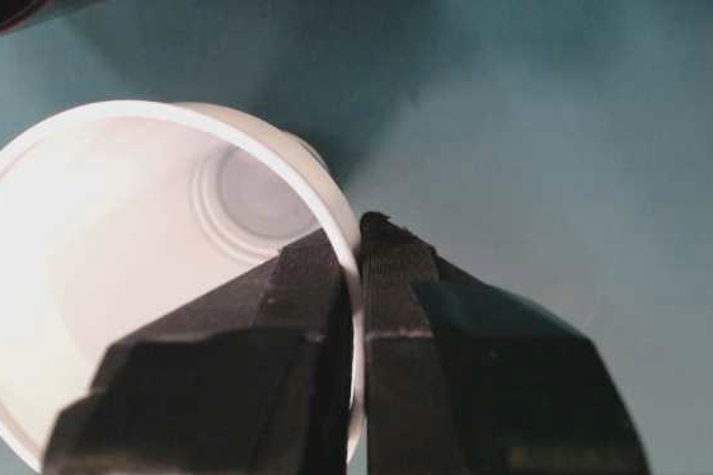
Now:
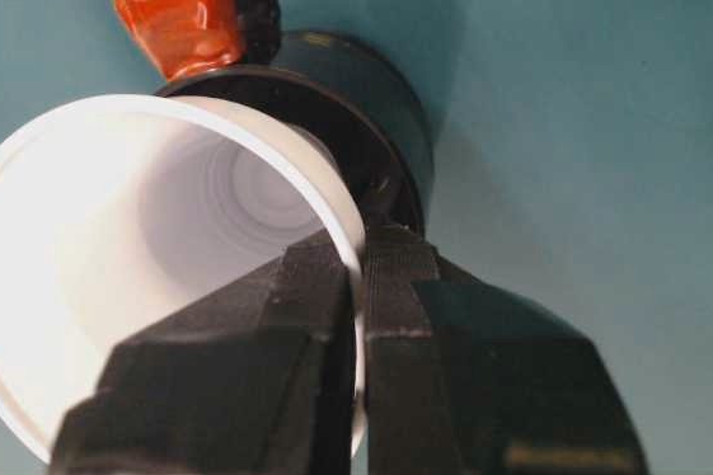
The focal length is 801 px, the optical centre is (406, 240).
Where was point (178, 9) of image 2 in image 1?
out of view
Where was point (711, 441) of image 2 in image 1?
[660, 202]
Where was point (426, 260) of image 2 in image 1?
on the gripper
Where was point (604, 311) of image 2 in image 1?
[488, 22]
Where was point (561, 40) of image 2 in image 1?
out of view
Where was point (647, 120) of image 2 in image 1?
out of view
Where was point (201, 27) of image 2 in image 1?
out of view
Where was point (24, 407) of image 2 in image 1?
out of view
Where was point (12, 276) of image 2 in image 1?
out of view
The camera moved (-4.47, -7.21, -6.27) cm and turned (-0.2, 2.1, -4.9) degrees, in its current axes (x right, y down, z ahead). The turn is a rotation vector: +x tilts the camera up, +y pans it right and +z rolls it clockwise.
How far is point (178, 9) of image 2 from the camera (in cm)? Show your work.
Same point in image 1: out of view, so can't triangulate
Estimated depth ≈ 15.3 cm
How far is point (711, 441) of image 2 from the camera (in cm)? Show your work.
Same point in image 1: (660, 202)
Lens distortion: small
With the camera's turn undone = (660, 202) rotated by (0.2, -2.1, 4.9) degrees = (631, 220)
Parallax in y = 220 - 441 = -221 px
Pixels from centre = 220 - 240 = -20 px
Depth = (focal length · move down - pixels from centre · move ahead) / parallax = (801 · (-7.21) - (-20) · (-6.27)) / (-221) = (-5775.21 - 125.4) / (-221) = -5900.61 / (-221) = 26.7 cm
